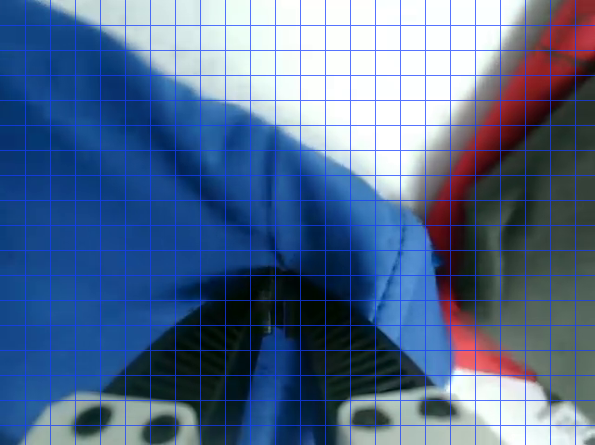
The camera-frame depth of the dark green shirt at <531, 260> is 10 cm.
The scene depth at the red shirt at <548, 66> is 11 cm.
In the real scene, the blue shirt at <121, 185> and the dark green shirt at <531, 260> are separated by 11 cm, point to point.
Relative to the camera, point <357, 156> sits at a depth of 12 cm.
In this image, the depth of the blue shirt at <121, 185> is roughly 12 cm.
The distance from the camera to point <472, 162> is 12 cm.
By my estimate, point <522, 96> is 11 cm from the camera.
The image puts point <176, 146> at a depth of 11 cm.
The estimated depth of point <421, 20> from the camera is 11 cm.
